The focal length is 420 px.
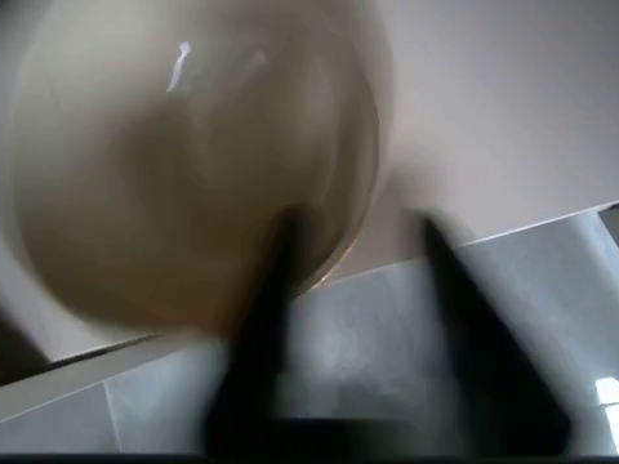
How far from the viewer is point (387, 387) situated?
2.128ft

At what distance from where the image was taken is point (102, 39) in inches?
6.21

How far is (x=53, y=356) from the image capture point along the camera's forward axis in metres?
0.276

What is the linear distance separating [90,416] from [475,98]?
2.827 feet

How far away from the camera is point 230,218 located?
0.183 metres

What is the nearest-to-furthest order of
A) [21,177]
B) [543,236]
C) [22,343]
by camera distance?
[21,177], [22,343], [543,236]

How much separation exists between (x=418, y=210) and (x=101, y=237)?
14.2 cm

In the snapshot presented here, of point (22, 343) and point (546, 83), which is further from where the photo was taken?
point (22, 343)

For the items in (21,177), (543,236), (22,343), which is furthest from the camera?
(543,236)

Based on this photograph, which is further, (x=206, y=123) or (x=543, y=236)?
(x=543, y=236)

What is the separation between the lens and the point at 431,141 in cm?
19.9

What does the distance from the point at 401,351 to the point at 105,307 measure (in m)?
0.538

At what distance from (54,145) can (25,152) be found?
1.0 centimetres

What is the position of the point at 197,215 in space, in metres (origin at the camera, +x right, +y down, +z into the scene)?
(-0.048, -0.007, 0.185)

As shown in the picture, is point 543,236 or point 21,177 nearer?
point 21,177

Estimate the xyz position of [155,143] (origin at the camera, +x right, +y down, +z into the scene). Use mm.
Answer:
(-64, -37, 179)

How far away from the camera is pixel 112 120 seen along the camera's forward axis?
171mm

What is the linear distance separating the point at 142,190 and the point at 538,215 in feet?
0.568

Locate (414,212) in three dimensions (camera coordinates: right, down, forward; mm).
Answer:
(51, -10, 202)

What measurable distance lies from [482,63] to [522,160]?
0.161 feet

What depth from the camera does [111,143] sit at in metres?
0.174

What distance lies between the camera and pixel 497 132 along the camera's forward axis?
0.188 meters

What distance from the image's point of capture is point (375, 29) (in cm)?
20.4
